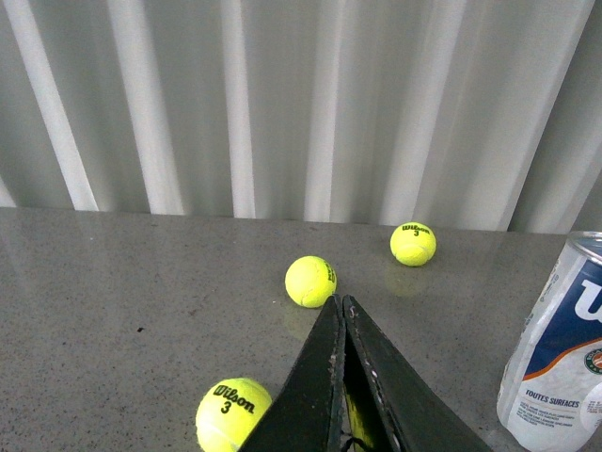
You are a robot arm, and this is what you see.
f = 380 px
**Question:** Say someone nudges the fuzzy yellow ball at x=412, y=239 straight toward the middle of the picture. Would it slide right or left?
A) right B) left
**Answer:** B)

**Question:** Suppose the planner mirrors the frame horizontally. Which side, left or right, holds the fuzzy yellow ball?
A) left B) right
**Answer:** A)

